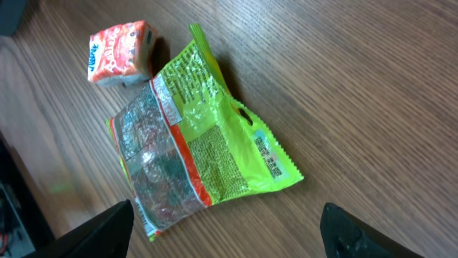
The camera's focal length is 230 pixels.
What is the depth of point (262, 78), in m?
0.20
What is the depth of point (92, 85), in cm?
28.5
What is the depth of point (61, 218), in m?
0.32
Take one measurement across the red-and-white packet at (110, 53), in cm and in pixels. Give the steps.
Actual size ≈ 6.3 cm
Opposite edges: (89, 53), (151, 53)
Size in pixels = 151 − 89 = 62 px
